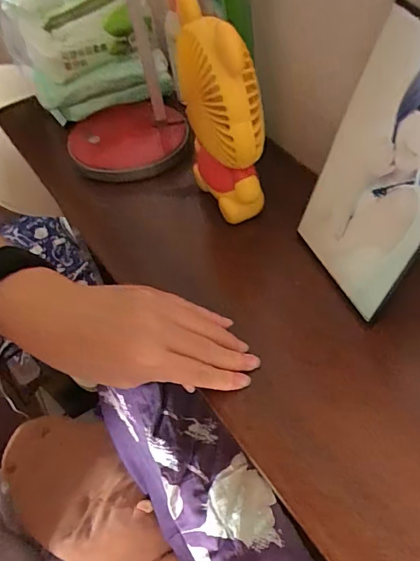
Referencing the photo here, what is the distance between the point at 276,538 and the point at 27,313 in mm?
349

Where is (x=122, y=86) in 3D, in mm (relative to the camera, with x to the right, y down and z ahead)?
(-92, -205, 586)

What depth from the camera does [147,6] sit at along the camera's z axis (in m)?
0.608

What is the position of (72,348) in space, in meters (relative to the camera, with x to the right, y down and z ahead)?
(-0.087, 0.047, 0.293)

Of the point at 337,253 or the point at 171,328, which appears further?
the point at 337,253

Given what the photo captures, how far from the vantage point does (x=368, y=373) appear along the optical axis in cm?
31.9

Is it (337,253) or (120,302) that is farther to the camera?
(337,253)

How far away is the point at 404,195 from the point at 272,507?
360 mm

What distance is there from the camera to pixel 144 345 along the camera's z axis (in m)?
0.286

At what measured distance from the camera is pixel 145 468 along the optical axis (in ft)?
2.435

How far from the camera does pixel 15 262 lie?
0.331m

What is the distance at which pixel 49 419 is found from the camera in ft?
2.972

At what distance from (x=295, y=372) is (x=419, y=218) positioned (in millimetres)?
140

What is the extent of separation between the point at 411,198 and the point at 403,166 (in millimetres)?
25

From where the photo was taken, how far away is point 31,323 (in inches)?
11.97

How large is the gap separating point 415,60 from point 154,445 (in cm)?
43.2

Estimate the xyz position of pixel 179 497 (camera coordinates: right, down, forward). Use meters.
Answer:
(-0.036, 0.248, 0.465)

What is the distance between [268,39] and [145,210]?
266mm

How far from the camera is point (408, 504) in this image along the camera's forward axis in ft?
0.812

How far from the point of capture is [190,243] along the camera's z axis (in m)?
0.547
